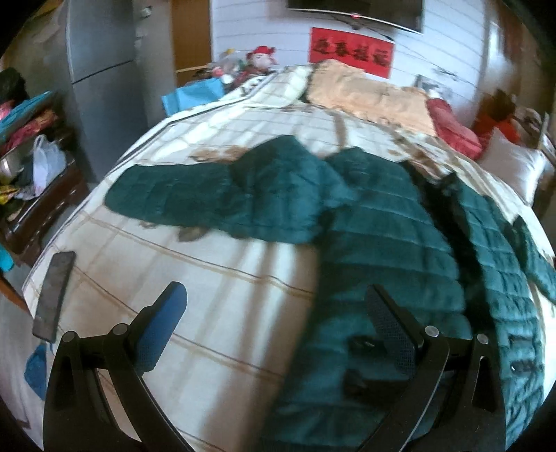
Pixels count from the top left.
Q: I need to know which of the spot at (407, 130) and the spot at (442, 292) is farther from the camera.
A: The spot at (407, 130), it's more distant.
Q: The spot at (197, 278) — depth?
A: Maybe 23.4 cm.
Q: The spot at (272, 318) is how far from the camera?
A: 20.2 cm from the camera.
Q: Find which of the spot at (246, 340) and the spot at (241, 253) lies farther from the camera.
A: The spot at (241, 253) is more distant.
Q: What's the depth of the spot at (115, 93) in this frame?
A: About 90.8 cm.
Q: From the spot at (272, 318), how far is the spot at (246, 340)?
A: They're about 3.5 cm apart.
